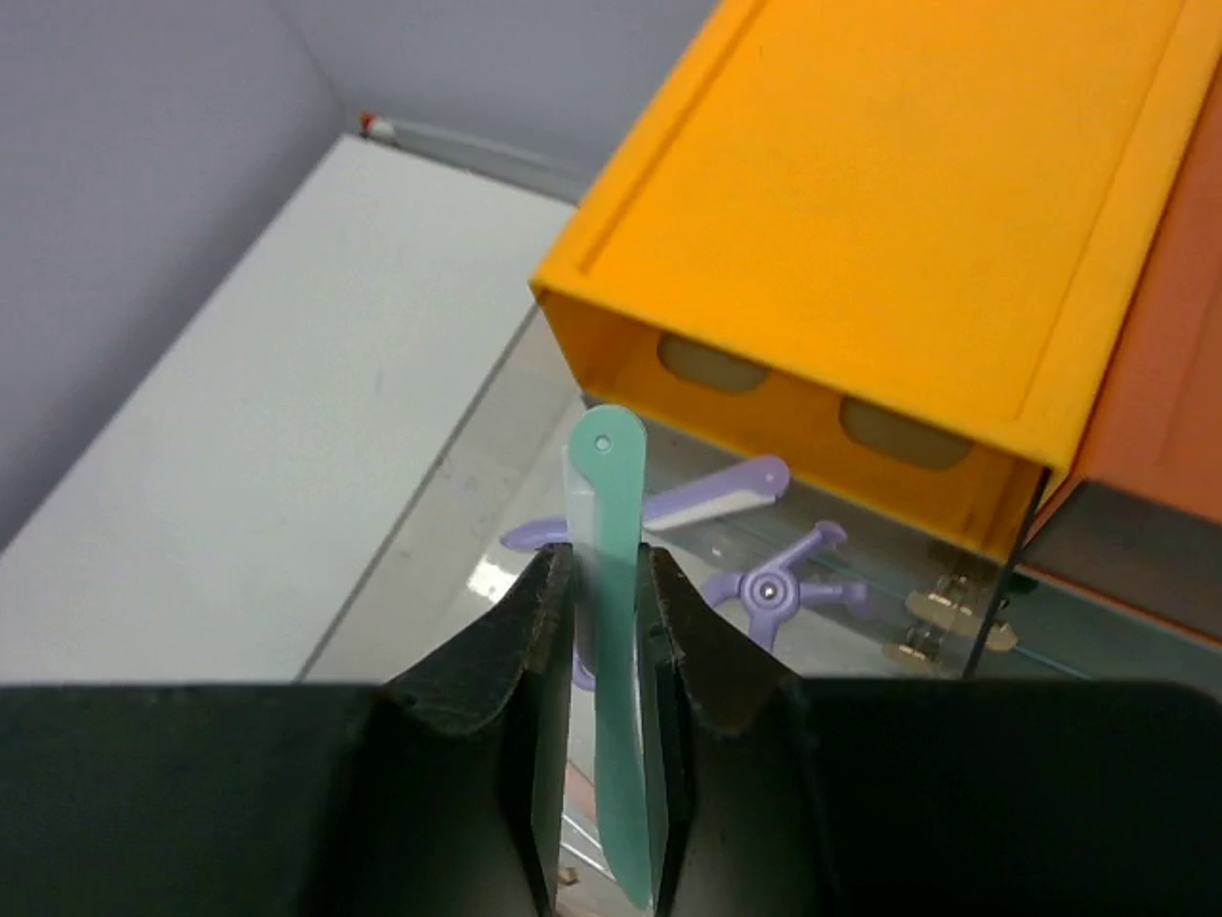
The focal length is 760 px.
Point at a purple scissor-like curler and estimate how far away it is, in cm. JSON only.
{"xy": [764, 583], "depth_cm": 23.9}
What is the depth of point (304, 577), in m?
0.482
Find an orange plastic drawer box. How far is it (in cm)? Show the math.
Position in the image: (898, 249)
Edge pixels: (655, 99), (1133, 290)
Apparent size = √((1133 − 655)² + (290 − 99)²) = 515 px
Real size ≈ 16.2 cm
Distance = focal length × real size ÷ apparent size = 760 × 16.2 ÷ 515 = 23.9 cm
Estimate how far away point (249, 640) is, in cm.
47.1
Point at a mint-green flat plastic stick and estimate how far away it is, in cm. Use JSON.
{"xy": [611, 512], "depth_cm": 14.7}
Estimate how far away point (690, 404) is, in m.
0.291
